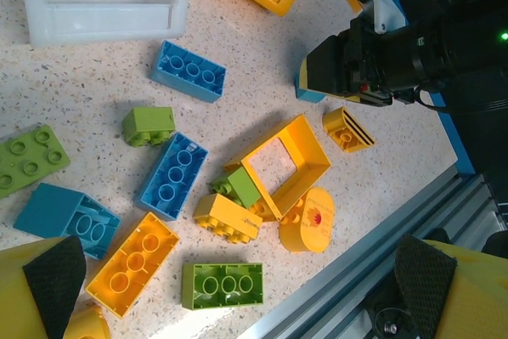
In a top-to-bottom list of what's in the photo, would the orange brick located at (132,264) be placed after the blue brick located at (172,176)?
yes

To crop the blue brick located at (172,176) out of the photo while keeping the green brick located at (222,285), which edge should you trim from: top or bottom?
top

If the blue brick located at (172,176) swapped spots with whatever lies at the centre of the frame, would the centre item head right or left?
left

Should the operator aim the camera further right or left to frame the orange brick located at (132,264) in the middle?
left

With x increasing to the right across the image, is the x-coordinate of the green brick located at (222,285) greater than that of the orange brick located at (132,264)?
yes

